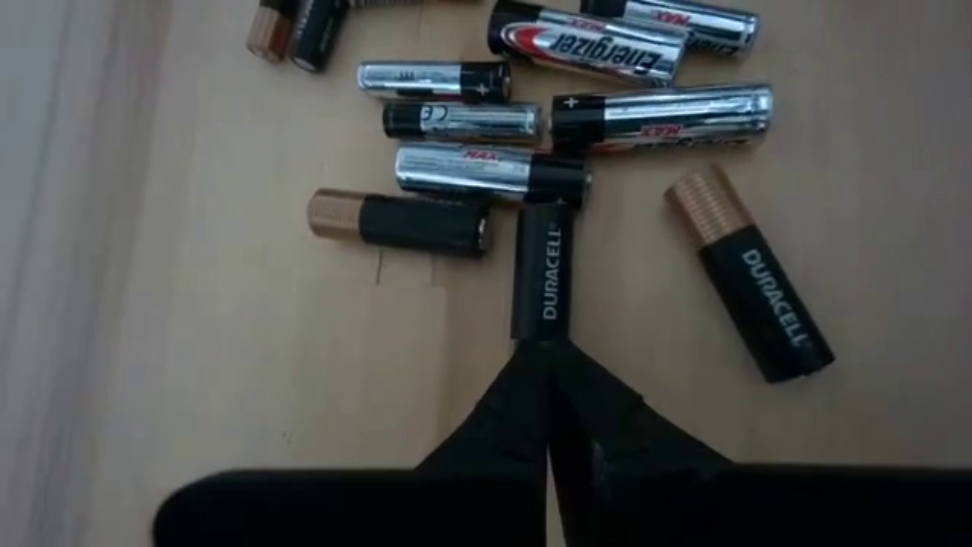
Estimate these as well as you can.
### Which half of the picture would contain the black-and-copper battery at <784, 341>, left or right, after a flip that keeps the left and right edges where they are?
right

### If this picture were projected onto a translucent screen, which side would the black-and-copper battery at <784, 341> be on for someone watching from behind it: left or right?
left

### Ranking the objects by how close they appear to the image's bottom edge, closest first, does the silvery battery at <447, 169> rank above the black-and-copper battery at <784, 341>?
no

